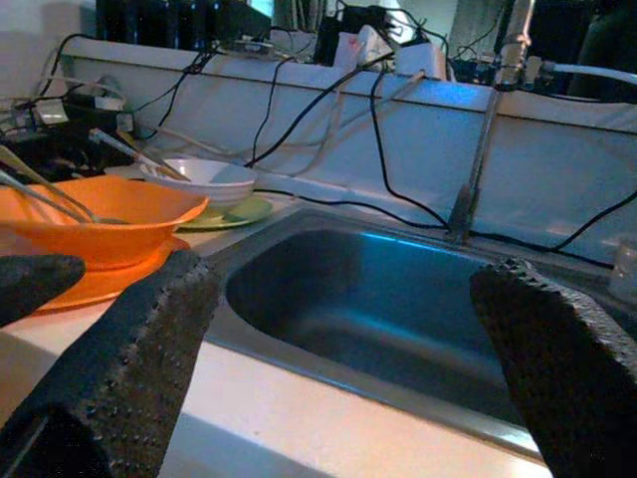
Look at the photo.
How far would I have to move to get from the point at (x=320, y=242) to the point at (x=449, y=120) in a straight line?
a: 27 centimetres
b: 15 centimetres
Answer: a
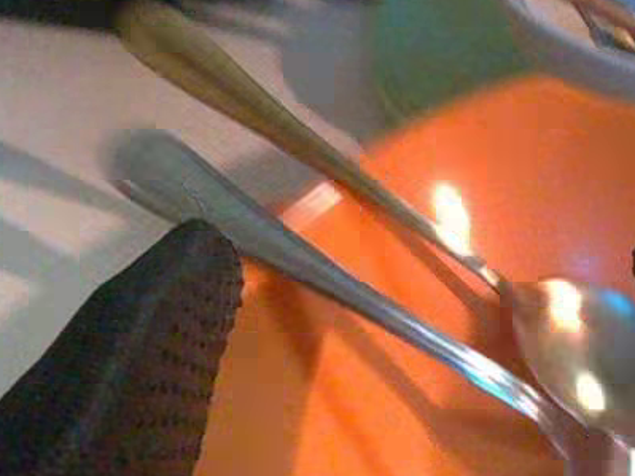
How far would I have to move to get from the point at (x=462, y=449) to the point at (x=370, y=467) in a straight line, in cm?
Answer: 2 centimetres
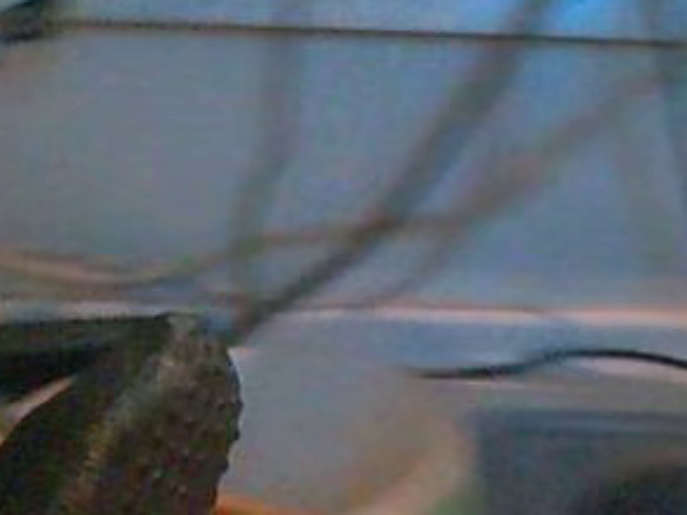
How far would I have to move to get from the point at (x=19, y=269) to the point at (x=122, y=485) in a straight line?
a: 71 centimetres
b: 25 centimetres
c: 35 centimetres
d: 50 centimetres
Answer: d
